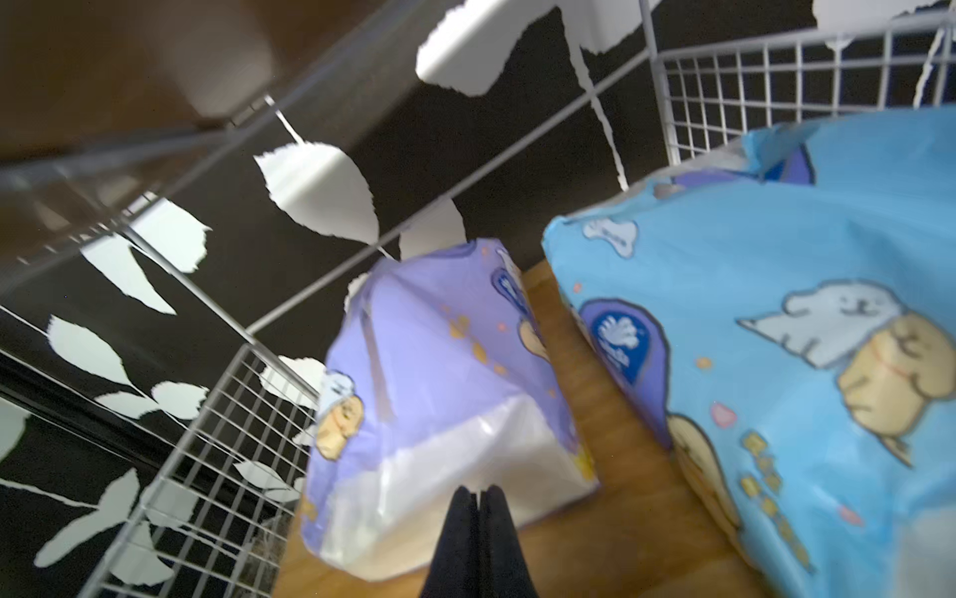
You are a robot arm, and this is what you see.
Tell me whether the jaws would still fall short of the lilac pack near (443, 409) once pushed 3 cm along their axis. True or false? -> false
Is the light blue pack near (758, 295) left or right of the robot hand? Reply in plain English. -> Measured against the claw, the light blue pack near (758, 295) lies right.
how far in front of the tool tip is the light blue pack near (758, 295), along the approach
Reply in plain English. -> In the pointing direction, the distance still to close between the jaws and the light blue pack near (758, 295) is 1.1 cm.
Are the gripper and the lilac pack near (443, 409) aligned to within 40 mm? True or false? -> true
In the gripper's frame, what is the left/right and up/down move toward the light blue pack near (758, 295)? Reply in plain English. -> To line the gripper up with the light blue pack near (758, 295) in its own frame, it should move 6.8 cm right and 5.4 cm up.
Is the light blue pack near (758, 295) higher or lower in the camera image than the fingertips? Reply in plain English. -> The light blue pack near (758, 295) is higher in the camera image.
